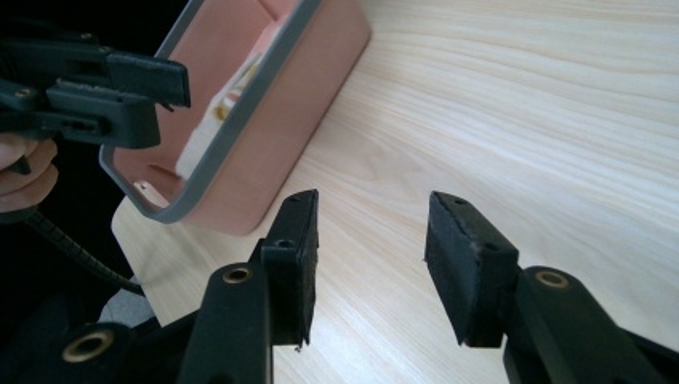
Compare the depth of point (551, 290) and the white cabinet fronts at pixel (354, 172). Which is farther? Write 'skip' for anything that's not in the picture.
skip
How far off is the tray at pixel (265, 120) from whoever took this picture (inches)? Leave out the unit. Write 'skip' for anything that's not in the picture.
10.9
